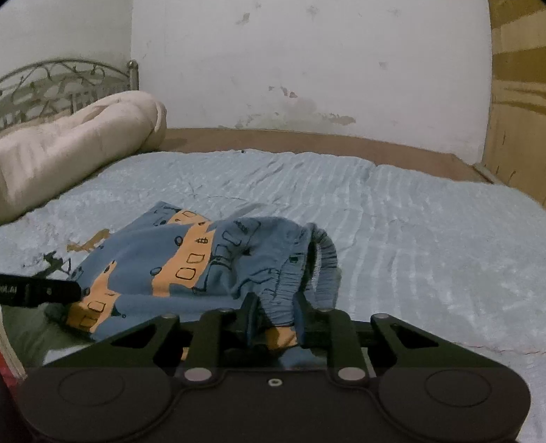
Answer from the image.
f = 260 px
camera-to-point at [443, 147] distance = 1138 mm
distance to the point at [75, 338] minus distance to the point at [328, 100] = -1129 mm
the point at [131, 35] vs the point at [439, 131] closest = the point at [439, 131]
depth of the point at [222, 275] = 170 mm
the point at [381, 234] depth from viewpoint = 299 mm
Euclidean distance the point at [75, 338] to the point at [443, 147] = 1532 mm
